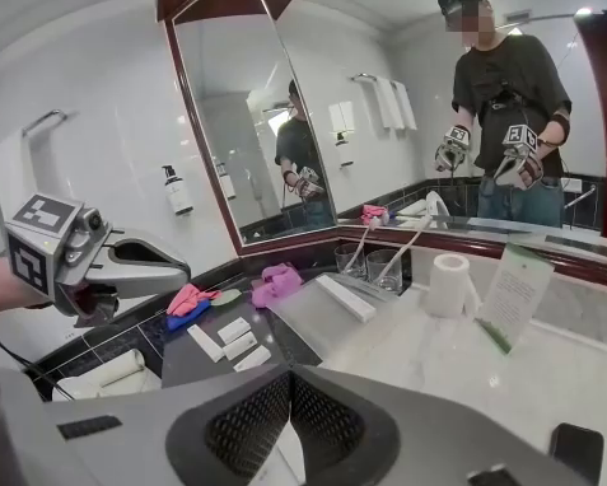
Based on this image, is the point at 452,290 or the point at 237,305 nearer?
the point at 452,290

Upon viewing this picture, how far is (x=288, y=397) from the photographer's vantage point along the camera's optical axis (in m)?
0.088

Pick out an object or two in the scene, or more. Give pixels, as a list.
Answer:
- white packet (275,477)

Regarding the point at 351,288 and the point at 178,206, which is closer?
the point at 351,288

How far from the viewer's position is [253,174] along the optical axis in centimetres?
62.5

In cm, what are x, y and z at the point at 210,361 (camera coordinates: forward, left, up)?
(34.0, 20.1, -25.6)

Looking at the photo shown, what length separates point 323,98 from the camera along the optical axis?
2.934 feet

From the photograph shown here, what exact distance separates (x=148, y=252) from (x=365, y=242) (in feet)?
1.482

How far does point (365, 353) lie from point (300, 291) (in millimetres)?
207

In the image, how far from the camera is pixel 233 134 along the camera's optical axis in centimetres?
59.5

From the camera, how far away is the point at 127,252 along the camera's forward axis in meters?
0.171

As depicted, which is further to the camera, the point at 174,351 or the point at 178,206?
the point at 178,206

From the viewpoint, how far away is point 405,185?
4.406ft

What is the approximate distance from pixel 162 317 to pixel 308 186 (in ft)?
2.278

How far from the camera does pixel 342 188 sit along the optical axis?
99.9 centimetres

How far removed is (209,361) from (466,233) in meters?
0.576

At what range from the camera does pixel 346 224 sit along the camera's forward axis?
56.1 cm

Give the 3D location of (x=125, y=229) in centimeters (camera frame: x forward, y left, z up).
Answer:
(18.1, 21.6, 2.3)
